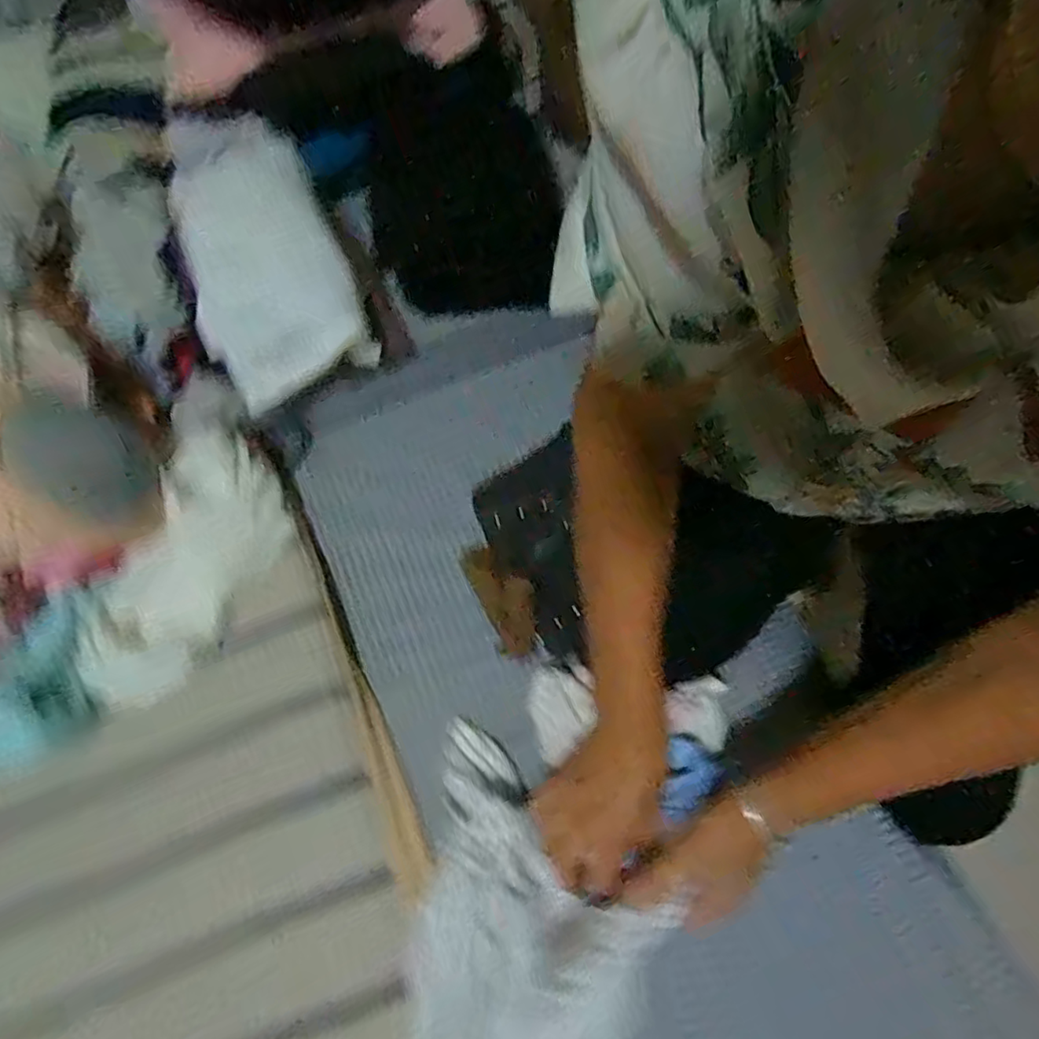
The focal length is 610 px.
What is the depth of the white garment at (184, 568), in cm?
56.6
